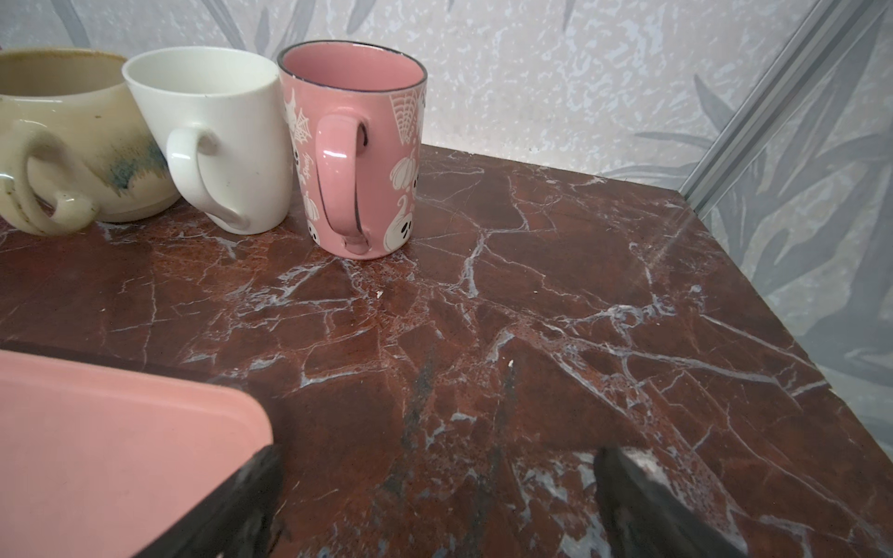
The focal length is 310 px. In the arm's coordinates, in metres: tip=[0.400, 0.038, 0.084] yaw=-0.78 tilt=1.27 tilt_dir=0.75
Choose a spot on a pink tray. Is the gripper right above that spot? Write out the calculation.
Pink tray: at (119, 444)
Spot straight below the gripper: (416, 519)
Offset right in the picture ≈ -0.141 m
Offset up in the picture ≈ 0.021 m
Picture right, in the arm's axes = (cos(yaw), sin(yaw)) = (cos(-0.78), sin(-0.78)) = (0.711, -0.703)
Picture up, in the arm's axes = (-sin(yaw), cos(yaw)) = (0.703, 0.711)
Move = offset right × picture right + offset up × picture up = -0.141 × (0.711, -0.703) + 0.021 × (0.703, 0.711) = (-0.085, 0.114) m
Goal = tip + move = (0.400, 0.038) + (-0.085, 0.114) = (0.315, 0.152) m
Length of the move = √((-0.085)² + 0.114²) = 0.142 m
Lined up (within 0.02 m)? 0.142 ≥ 0.02, so no
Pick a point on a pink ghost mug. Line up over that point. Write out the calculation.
Pink ghost mug: at (355, 111)
Spot straight below the gripper: (416, 519)
Offset right in the picture ≈ -0.051 m
Offset up in the picture ≈ 0.144 m
Picture right, in the arm's axes = (cos(yaw), sin(yaw)) = (cos(-0.78), sin(-0.78)) = (0.711, -0.703)
Picture up, in the arm's axes = (-sin(yaw), cos(yaw)) = (0.703, 0.711)
Move = offset right × picture right + offset up × picture up = -0.051 × (0.711, -0.703) + 0.144 × (0.703, 0.711) = (0.065, 0.138) m
Goal = tip + move = (0.400, 0.038) + (0.065, 0.138) = (0.465, 0.176) m
Length of the move = √(0.065² + 0.138²) = 0.153 m
Already lined up (within 0.02 m)? 0.153 ≥ 0.02, so no
